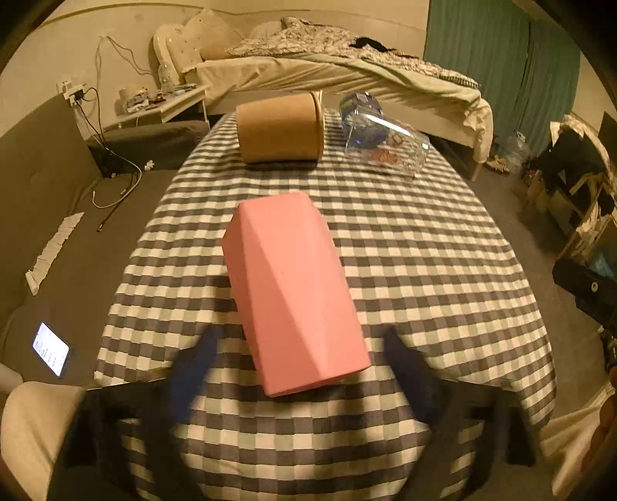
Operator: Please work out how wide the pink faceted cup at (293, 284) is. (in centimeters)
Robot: 5.4 centimeters, roughly.
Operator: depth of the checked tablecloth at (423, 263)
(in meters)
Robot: Estimated at 0.178 meters.
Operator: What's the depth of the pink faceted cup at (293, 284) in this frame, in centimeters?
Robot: I'd estimate 10.3 centimeters.
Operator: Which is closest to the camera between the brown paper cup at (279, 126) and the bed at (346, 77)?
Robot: The brown paper cup is closer to the camera.
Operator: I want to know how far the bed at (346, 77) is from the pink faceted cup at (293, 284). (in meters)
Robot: Just about 1.352 meters.
